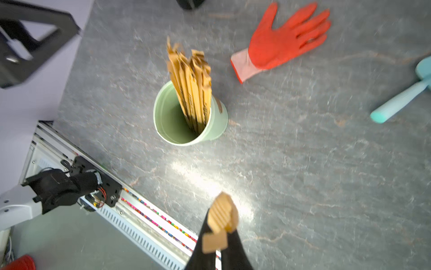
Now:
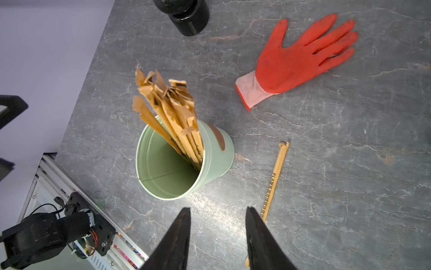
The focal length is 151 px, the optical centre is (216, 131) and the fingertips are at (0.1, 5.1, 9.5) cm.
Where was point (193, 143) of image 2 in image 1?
[202, 102]
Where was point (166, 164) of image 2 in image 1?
[174, 124]
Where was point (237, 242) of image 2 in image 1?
[228, 187]
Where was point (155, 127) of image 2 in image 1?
[176, 87]
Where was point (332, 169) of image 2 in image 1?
[302, 131]
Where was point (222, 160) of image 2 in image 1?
[219, 122]
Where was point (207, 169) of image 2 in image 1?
[210, 126]
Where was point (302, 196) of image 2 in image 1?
[279, 152]
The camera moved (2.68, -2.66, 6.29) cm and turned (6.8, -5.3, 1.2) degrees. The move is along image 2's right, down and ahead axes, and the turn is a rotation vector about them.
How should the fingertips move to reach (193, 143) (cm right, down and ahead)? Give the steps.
In image 1: (202, 102)
Lens distortion: small
With the camera's turn undone = (202, 102) rotated by (-6.8, 5.3, -1.2) degrees = (216, 120)
Disparity in x = 216 - 193 = 23 px
Pixels from centre = 216 - 216 = 0 px
Depth = (focal length × move right - pixels from centre × move ahead) / disparity = (151 × 2.68 - 0 × 6.29) / 23 = (404.68 - 0) / 23 = 404.68 / 23 = 17.6 cm
Right of the camera = (x - centre x) × depth / focal length = (193 - 216) × 17.6 / 151 = -2.7 cm
Down from the camera = (y - centre y) × depth / focal length = (143 - 131) × 17.6 / 151 = 1.4 cm
From the fingertips = (right, down, depth) - fingertips = (-2.7, 1.4, 17.6) - (0.1, 5.1, 9.5) = (-2.8, -3.7, 8.1) cm
Between the fingers? no
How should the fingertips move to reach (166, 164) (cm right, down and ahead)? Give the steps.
In image 1: (174, 124)
Lens distortion: small
With the camera's turn undone = (174, 124) rotated by (-6.8, 5.3, -1.2) degrees = (189, 143)
Disparity in x = 189 - 166 = 23 px
Pixels from centre = 189 - 216 = -27 px
Depth = (focal length × move right - pixels from centre × move ahead) / disparity = (151 × 2.68 - (-27) × 6.29) / 23 = (404.68 - (-169.83)) / 23 = 574.51 / 23 = 25.0 cm
Right of the camera ≈ -8.2 cm
Down from the camera ≈ 5.1 cm
From the fingertips = (right, down, depth) - fingertips = (-8.2, 5.1, 25.0) - (0.1, 5.1, 9.5) = (-8.3, 0.0, 15.5) cm
Between the fingers? no
